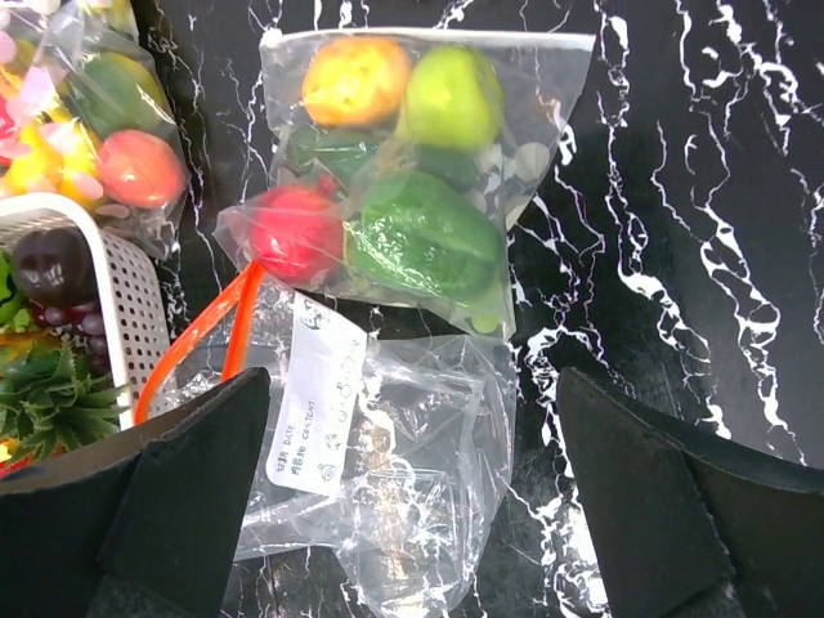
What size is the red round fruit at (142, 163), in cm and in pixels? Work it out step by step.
Physical span ≈ 6.4 cm
Edges: (142, 131), (142, 207)
Span in pixels = 207 - 131 = 76 px
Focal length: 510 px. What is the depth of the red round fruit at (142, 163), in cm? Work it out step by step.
Depth = focal length · physical span / span in pixels = 510 · 6.4 / 76 = 42.9 cm
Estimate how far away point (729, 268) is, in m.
0.341
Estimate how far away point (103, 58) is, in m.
0.399
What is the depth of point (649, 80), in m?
0.362
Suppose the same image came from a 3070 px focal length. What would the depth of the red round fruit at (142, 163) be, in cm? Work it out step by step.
Depth = focal length · physical span / span in pixels = 3070 · 6.4 / 76 = 258.5 cm
